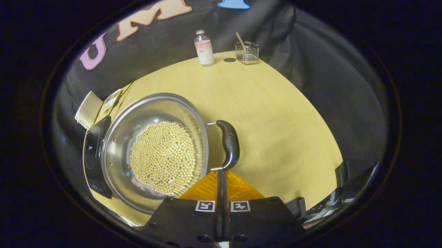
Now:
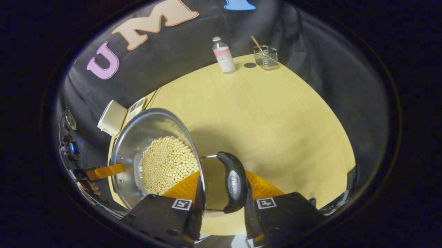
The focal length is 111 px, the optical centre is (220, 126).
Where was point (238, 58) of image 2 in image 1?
[219, 54]
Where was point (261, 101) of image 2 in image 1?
[238, 94]
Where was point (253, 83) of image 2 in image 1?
[231, 77]
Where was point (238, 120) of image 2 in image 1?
[212, 112]
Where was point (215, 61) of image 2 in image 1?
[195, 54]
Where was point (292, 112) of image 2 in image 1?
[272, 106]
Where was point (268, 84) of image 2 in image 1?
[248, 79]
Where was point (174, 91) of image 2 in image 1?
[150, 83]
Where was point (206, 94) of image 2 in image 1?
[180, 86]
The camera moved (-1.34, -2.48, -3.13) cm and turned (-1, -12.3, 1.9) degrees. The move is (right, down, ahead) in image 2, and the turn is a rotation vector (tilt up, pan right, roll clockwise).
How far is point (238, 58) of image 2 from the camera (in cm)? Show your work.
Same point in image 1: (219, 54)
Lens distortion: too large to triangulate
Estimated depth ≈ 47.8 cm
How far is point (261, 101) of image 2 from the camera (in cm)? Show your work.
Same point in image 1: (238, 94)
Lens distortion: too large to triangulate
Estimated depth ≈ 30.2 cm
